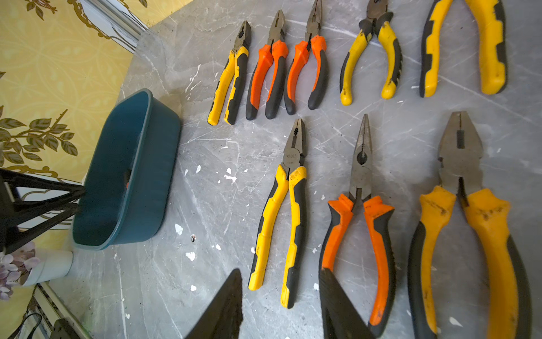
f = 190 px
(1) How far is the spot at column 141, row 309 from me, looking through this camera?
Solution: 282 millimetres.
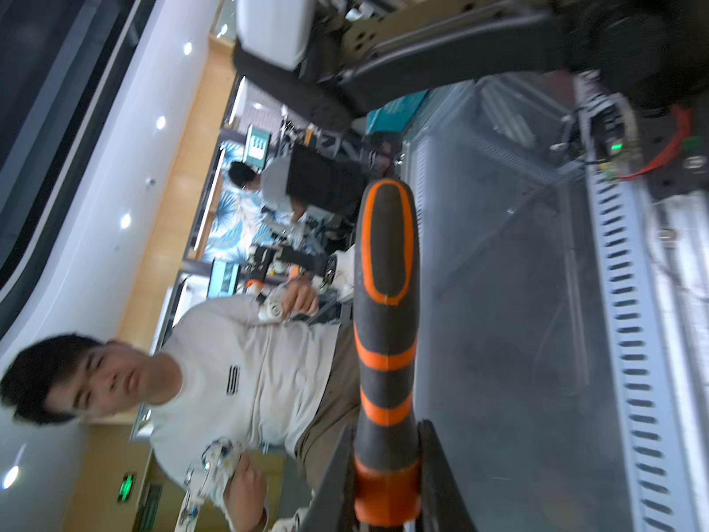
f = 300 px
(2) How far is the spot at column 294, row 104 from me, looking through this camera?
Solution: 288 millimetres.
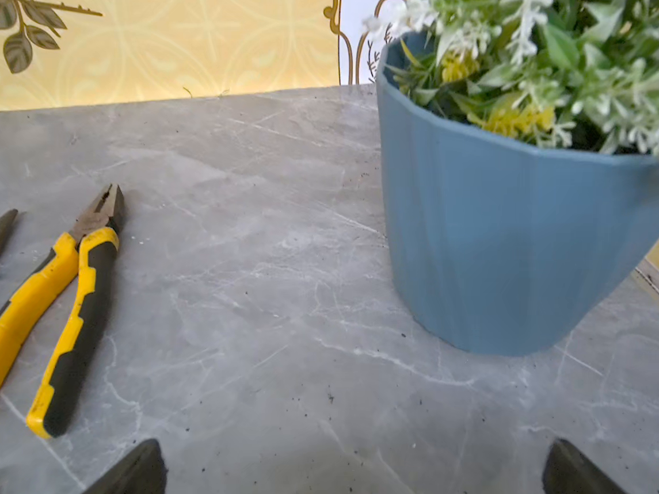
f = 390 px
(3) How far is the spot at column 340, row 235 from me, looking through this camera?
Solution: 280 millimetres.
